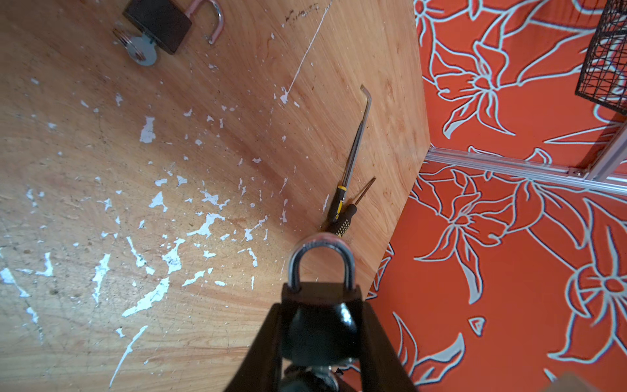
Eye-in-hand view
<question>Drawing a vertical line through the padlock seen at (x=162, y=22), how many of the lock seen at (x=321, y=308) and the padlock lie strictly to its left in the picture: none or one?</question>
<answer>none</answer>
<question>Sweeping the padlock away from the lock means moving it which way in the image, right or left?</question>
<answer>left</answer>
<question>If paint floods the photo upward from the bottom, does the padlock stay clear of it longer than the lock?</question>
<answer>yes</answer>
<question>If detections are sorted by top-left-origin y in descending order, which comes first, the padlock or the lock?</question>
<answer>the lock</answer>
